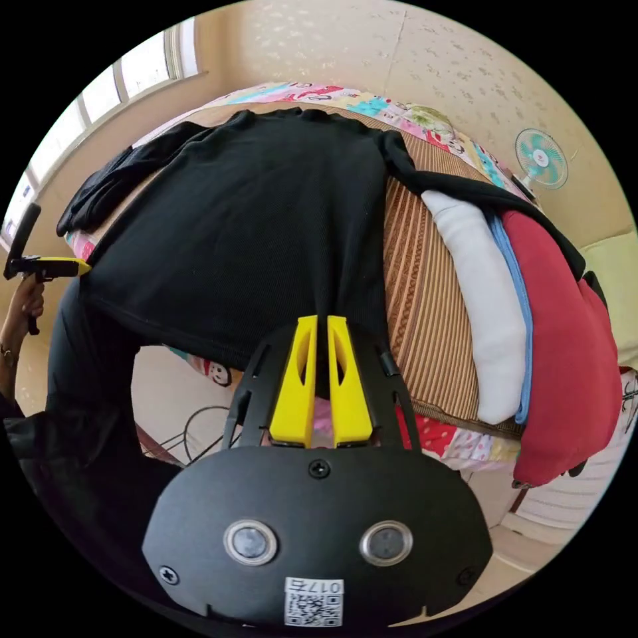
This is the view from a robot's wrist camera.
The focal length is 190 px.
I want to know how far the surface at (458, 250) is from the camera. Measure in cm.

Approximately 23.1 cm

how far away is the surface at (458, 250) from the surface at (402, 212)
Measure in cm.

Approximately 12.6 cm

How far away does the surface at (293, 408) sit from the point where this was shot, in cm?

Approximately 6.8 cm

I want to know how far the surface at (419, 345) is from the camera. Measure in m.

Approximately 0.220 m

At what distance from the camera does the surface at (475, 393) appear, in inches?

Approximately 8.6 in

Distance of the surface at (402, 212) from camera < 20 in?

Yep

